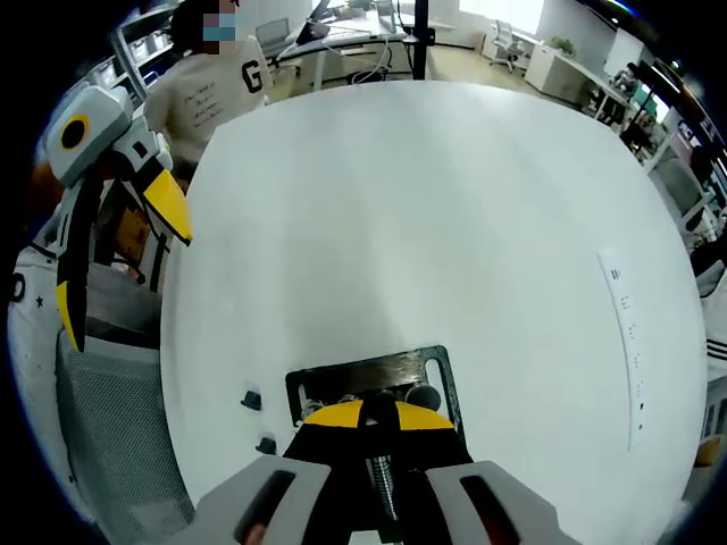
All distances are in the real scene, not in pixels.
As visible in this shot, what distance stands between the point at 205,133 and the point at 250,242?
592mm

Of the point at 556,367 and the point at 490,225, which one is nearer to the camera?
the point at 556,367

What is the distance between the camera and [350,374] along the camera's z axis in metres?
0.151

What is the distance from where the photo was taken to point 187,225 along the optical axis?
0.099 m

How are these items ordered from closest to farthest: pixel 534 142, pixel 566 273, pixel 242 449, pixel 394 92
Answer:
pixel 242 449 < pixel 566 273 < pixel 534 142 < pixel 394 92

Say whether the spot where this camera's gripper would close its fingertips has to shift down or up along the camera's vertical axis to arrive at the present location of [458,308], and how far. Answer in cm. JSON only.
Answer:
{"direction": "up", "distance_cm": 4.3}

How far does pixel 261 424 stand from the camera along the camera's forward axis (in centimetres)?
17.8

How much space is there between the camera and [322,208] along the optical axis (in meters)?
0.250

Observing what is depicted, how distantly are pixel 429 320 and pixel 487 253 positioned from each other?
0.094 metres

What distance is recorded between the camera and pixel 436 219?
0.781ft

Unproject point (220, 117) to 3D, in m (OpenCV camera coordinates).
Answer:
(-0.451, -0.501, 0.465)

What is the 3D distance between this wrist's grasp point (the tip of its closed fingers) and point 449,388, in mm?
83

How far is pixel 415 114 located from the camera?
310 mm

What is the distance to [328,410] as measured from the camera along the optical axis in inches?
3.71

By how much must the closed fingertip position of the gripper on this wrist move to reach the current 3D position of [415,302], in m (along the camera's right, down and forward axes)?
(0.032, -0.049, 0.085)

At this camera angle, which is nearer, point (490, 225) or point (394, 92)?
point (490, 225)

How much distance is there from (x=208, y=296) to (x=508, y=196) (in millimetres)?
369

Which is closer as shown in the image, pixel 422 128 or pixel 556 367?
pixel 556 367

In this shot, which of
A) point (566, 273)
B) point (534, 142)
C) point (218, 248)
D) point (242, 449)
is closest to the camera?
point (242, 449)

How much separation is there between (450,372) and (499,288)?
93 mm

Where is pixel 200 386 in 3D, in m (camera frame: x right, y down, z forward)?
(-0.182, 0.104, 0.188)

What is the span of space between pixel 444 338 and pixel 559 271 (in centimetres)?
16.1

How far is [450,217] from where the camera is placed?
0.782 ft

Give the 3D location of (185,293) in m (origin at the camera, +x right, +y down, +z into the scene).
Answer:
(-0.226, 0.007, 0.224)

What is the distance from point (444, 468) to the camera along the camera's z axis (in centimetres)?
5.5

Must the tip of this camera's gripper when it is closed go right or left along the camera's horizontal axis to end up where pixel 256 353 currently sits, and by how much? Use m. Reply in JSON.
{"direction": "left", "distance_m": 0.114}

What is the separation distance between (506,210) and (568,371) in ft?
0.633
